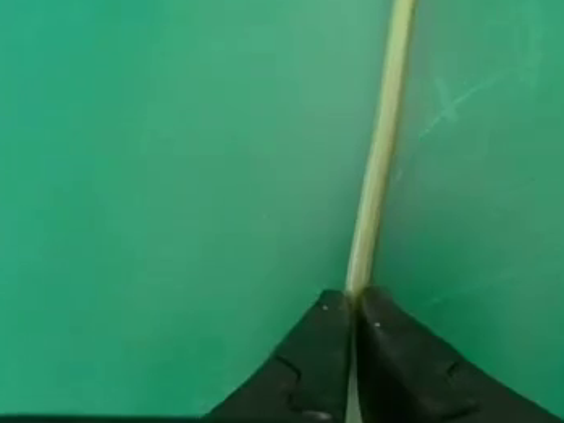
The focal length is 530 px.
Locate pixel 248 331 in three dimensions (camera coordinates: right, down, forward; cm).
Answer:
(-0.7, 2.5, 10.9)

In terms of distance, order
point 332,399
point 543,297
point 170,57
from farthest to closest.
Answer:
1. point 170,57
2. point 543,297
3. point 332,399

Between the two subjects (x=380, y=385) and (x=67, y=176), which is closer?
(x=380, y=385)

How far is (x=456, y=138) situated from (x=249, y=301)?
5.5 centimetres

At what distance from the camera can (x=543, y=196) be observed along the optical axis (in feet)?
0.33

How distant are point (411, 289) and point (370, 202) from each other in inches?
0.77

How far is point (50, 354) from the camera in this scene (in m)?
0.12

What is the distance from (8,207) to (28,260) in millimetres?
13

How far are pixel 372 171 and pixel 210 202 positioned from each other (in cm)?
3.5

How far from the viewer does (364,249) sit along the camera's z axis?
107 mm

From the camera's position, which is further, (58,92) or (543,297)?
(58,92)

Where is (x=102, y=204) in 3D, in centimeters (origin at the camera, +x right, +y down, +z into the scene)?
(-4.0, -0.2, 11.8)

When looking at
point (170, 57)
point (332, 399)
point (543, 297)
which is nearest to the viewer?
point (332, 399)

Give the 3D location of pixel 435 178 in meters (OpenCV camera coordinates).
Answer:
(0.032, -0.007, 0.106)

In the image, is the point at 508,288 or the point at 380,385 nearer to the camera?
the point at 380,385

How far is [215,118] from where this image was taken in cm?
11.6

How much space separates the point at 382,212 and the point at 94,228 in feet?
0.21

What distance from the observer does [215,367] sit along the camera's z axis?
11.0 centimetres

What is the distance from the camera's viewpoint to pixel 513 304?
10.1 cm

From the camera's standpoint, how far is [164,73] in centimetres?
12.0

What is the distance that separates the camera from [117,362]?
11.4cm

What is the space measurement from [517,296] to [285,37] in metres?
0.07

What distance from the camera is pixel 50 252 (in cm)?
11.9
